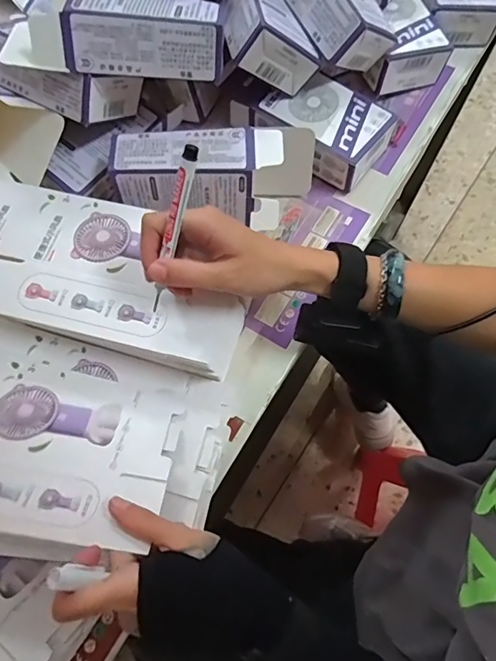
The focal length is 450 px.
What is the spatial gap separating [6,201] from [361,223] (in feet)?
1.156

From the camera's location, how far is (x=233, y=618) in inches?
19.45

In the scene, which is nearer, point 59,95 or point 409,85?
point 59,95

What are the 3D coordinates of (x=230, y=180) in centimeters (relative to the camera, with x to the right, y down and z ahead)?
(-1.7, -14.1, 42.1)

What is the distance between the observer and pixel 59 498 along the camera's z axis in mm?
332

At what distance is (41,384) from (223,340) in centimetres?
16.4

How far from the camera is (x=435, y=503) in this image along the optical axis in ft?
1.676

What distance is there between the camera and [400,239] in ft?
4.008

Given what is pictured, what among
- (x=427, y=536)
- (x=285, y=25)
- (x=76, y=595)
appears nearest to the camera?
(x=76, y=595)

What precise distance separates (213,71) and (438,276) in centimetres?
26.5

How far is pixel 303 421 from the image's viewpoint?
112.5 centimetres

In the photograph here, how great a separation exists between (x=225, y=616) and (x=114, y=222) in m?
0.428

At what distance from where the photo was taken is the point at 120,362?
419mm

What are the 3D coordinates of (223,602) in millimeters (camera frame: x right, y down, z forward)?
(-27, 299, 501)

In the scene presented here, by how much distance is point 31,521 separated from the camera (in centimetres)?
31.9

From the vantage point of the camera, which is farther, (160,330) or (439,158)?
(439,158)

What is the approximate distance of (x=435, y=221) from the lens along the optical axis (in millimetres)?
1239

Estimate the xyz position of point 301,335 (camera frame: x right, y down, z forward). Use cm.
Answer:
(4.7, 0.4, 39.5)

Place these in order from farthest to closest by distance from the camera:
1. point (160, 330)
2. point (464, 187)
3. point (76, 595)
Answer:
point (464, 187) > point (160, 330) > point (76, 595)

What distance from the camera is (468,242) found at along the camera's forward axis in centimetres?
122.9

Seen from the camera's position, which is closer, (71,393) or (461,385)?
(71,393)

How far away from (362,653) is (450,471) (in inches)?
8.55

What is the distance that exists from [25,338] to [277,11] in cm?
39.1
